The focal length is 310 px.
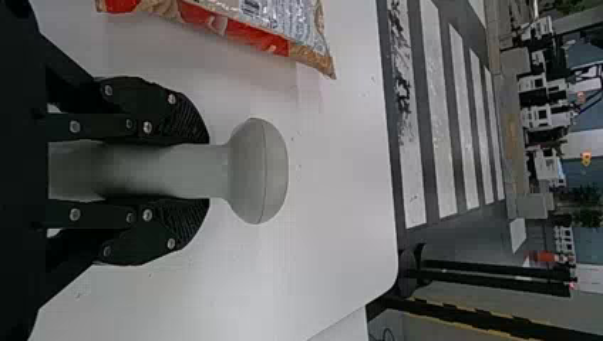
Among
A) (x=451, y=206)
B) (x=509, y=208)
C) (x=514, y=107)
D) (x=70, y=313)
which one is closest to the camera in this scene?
(x=70, y=313)

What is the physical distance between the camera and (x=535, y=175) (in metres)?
7.32

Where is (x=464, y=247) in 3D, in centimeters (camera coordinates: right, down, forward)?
(167.7, 83.7, 326.2)

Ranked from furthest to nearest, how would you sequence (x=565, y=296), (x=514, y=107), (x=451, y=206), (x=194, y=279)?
(x=514, y=107)
(x=451, y=206)
(x=565, y=296)
(x=194, y=279)

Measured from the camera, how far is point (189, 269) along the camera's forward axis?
23.1 cm

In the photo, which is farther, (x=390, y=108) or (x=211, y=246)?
(x=390, y=108)

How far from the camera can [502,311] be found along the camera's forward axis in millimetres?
1836

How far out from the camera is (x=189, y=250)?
23.2 cm

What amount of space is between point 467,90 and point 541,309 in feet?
9.58

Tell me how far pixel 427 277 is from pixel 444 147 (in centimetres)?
155.0

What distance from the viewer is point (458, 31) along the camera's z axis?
3.93m

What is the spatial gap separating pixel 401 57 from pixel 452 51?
5.238 feet

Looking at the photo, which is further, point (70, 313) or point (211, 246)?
point (211, 246)

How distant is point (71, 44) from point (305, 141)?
0.706 ft

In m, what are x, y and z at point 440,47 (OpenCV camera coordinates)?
(1.425, -1.299, 3.273)

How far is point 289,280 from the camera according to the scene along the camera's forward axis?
0.31 metres

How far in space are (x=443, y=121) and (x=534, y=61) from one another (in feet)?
19.44

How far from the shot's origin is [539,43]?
22.636 ft

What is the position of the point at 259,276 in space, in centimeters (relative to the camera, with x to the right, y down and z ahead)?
(-4.2, 9.7, 27.9)

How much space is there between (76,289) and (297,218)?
19.3cm

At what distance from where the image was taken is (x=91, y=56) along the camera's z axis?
19.4 centimetres

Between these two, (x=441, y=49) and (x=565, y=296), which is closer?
(x=565, y=296)

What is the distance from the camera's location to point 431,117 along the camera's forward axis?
2.87 meters
